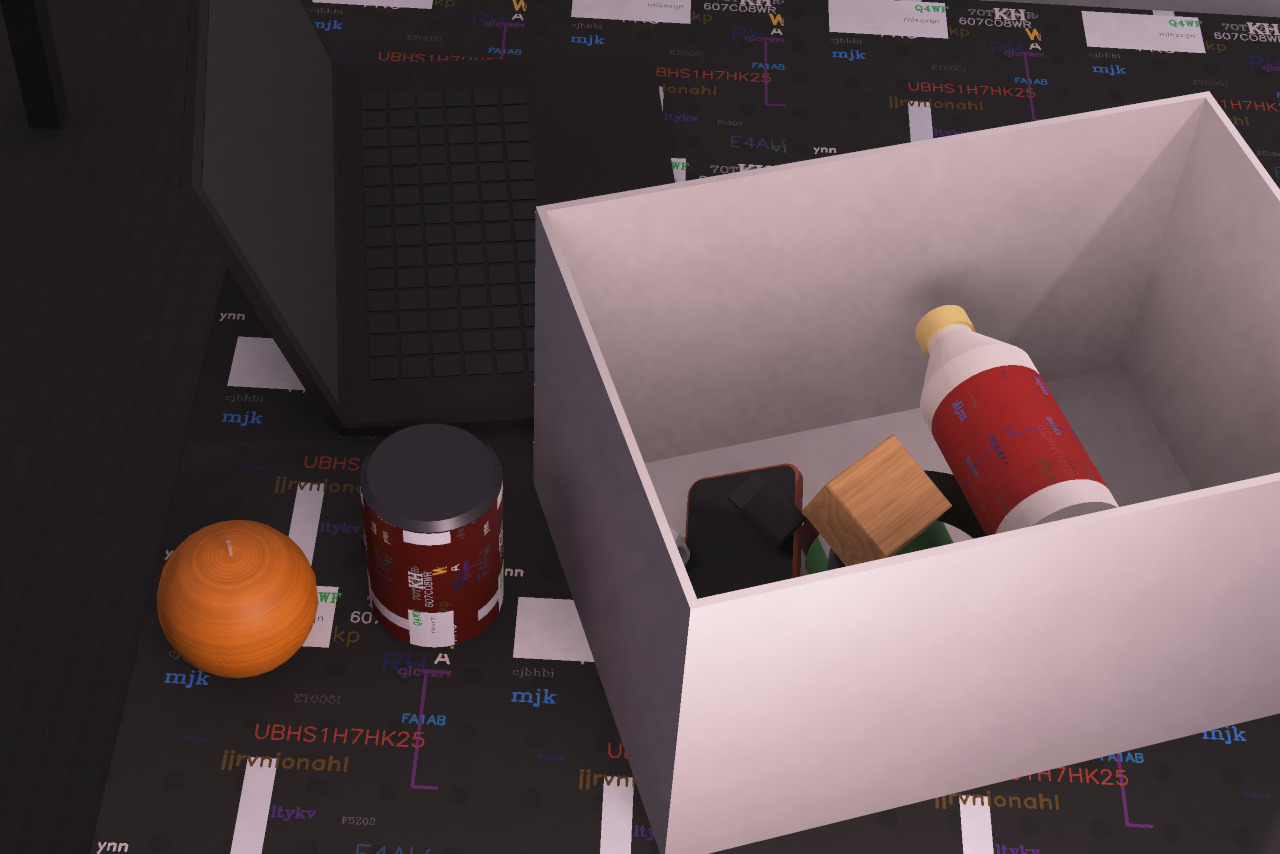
Can you tell how far the block near <876, 505> is from the camera?
A: 161.8 cm
B: 66.0 cm
C: 42.1 cm
D: 103.3 cm
D

distance camera the can near <433, 534>
A: 188.4 cm
B: 61.3 cm
C: 107.5 cm
D: 330.1 cm
C

Guess how far the bottle near <1002, 429> is from the lens.
A: 105.6 cm
B: 165.3 cm
A

What's the depth of the point at <708, 305> in this frame?
A: 115.7 cm
B: 183.6 cm
C: 72.9 cm
D: 291.2 cm
A

